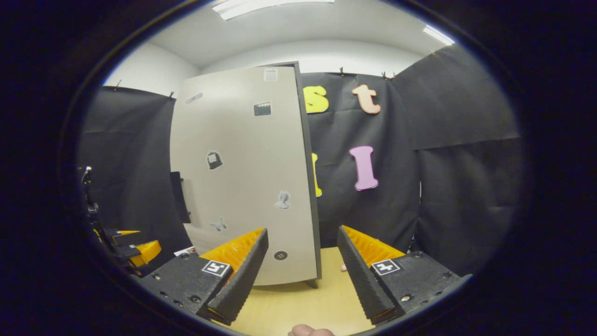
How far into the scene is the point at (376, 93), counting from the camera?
Around 83.0 cm.
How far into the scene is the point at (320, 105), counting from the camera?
Around 90.5 cm.
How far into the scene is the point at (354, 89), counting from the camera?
Around 86.4 cm.
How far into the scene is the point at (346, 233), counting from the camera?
Around 12.7 cm.
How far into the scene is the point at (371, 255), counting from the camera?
Around 8.8 cm.
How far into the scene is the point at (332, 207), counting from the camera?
Around 82.1 cm.
